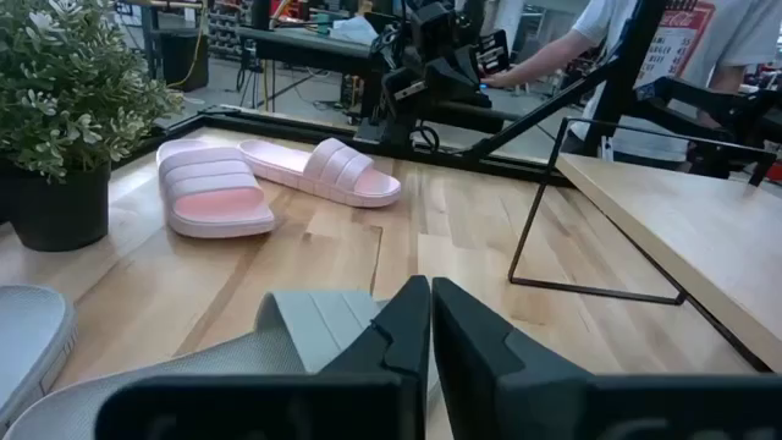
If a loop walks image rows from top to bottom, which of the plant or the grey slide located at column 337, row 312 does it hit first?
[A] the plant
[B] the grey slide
A
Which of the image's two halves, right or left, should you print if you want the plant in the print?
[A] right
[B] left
B
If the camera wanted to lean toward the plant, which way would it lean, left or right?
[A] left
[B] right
A
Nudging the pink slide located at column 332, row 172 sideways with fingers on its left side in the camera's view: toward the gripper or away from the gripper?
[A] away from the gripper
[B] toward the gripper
B
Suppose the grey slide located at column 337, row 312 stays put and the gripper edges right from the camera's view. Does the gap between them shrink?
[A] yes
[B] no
B
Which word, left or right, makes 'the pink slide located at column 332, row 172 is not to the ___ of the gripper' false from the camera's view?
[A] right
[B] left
B
